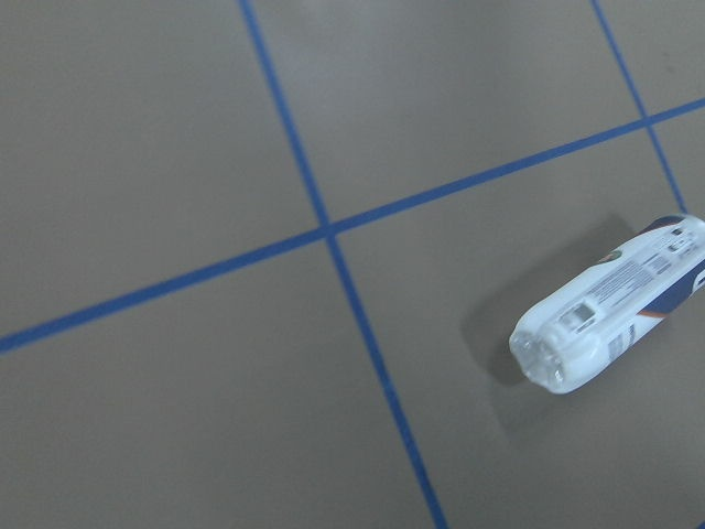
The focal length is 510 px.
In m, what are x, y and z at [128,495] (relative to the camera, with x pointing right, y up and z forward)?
(-0.152, -0.155, 0.345)

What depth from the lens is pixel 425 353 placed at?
0.442 m

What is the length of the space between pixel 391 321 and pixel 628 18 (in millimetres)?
494

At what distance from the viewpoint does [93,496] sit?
1.110 feet

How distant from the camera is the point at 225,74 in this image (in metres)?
0.429

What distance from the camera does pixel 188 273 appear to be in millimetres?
387

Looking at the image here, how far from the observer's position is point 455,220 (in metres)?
0.478

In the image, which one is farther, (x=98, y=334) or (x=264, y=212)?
(x=264, y=212)

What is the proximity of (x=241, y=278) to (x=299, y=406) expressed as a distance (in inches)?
4.29

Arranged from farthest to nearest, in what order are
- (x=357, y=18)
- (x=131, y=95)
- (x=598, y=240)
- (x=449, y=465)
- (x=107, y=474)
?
(x=598, y=240)
(x=357, y=18)
(x=449, y=465)
(x=131, y=95)
(x=107, y=474)

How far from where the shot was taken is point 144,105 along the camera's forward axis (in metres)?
0.401

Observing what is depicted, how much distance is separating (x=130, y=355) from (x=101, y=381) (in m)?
0.025

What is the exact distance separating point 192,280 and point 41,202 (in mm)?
117

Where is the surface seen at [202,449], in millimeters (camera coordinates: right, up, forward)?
(-108, -131, 367)

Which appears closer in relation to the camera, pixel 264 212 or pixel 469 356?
pixel 264 212

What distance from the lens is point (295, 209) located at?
1.399ft

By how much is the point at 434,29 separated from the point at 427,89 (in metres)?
0.069

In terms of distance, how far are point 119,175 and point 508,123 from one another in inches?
14.53

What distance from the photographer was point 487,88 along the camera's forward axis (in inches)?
20.50

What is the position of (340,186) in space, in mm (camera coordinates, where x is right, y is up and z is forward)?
(-10, 69, 445)

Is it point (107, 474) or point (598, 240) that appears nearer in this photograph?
point (107, 474)

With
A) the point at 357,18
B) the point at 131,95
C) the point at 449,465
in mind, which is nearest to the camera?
the point at 131,95

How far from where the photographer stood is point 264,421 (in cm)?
38.6
